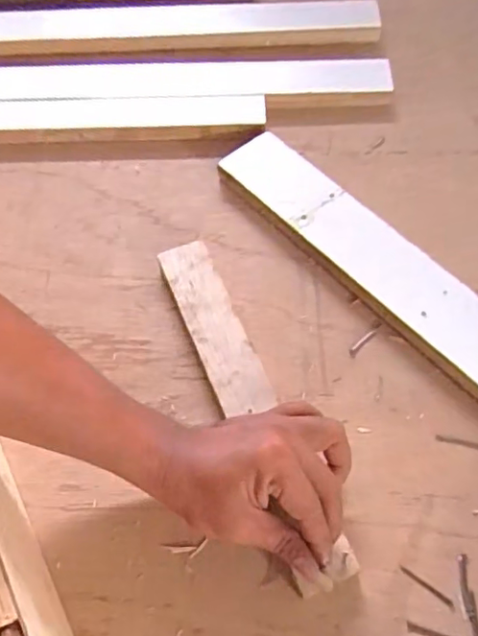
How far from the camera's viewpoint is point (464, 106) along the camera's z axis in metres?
0.590

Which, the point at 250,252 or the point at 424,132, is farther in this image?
the point at 424,132

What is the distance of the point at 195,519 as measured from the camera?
1.162 feet

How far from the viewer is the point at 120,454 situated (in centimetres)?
35.8

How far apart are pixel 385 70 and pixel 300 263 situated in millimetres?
235

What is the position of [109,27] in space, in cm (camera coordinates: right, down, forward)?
(-13.5, -30.1, 64.3)

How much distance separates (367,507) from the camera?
0.404 meters

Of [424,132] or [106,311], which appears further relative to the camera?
[424,132]

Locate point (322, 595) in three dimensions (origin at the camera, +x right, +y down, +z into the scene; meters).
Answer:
(0.059, 0.194, 0.375)

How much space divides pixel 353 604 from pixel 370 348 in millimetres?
200

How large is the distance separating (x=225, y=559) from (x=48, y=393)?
17.2 cm

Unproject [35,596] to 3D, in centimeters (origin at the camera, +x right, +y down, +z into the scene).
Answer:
(-12.6, 17.2, 33.7)

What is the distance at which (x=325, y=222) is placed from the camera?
0.515 meters

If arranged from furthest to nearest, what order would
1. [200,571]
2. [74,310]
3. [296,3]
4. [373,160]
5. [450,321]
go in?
[296,3]
[373,160]
[74,310]
[450,321]
[200,571]

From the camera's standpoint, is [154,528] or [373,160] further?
[373,160]

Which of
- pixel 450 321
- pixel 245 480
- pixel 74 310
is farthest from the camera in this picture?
pixel 74 310

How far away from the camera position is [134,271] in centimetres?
51.9

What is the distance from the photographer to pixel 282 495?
0.340 m

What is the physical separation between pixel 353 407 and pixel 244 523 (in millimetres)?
144

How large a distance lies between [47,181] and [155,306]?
0.181 metres

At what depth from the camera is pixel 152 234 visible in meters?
0.539

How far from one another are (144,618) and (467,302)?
0.346 m

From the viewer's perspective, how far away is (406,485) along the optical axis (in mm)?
410
